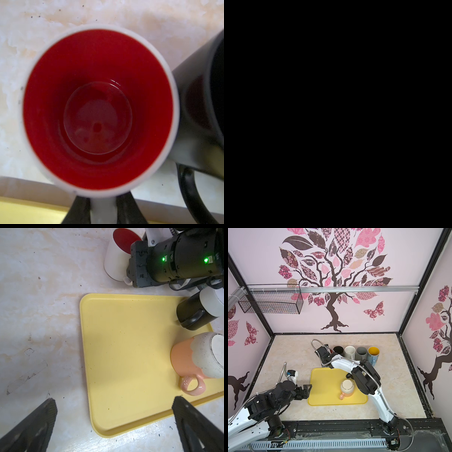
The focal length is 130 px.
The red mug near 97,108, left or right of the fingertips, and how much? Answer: Estimate: 0.4 centimetres to the left.
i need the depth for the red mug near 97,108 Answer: It's 13.4 centimetres away.
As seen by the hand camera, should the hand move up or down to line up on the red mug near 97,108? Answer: Nudge it up.
